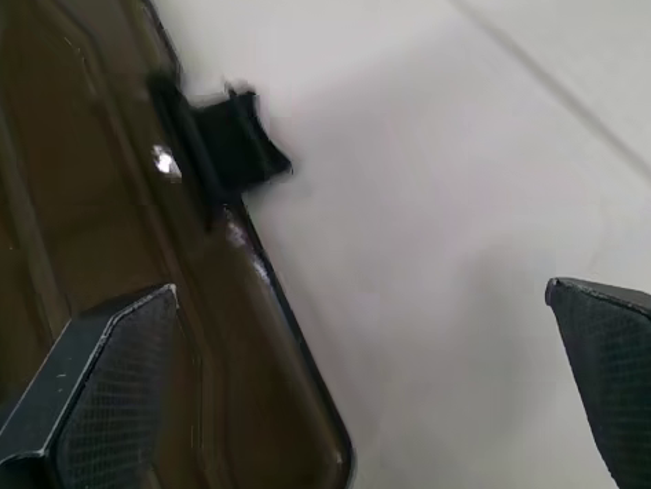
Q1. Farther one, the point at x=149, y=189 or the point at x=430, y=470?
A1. The point at x=149, y=189.

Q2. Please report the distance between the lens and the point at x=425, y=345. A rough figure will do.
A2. About 15 centimetres.

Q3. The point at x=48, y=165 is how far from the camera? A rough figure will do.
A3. About 16 centimetres.

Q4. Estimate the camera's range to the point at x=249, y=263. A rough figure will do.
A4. About 15 centimetres.

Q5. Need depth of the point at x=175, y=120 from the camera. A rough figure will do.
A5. About 17 centimetres.

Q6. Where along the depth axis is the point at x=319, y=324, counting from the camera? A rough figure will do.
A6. About 15 centimetres.

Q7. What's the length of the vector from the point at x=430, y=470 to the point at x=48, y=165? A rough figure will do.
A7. About 14 centimetres.

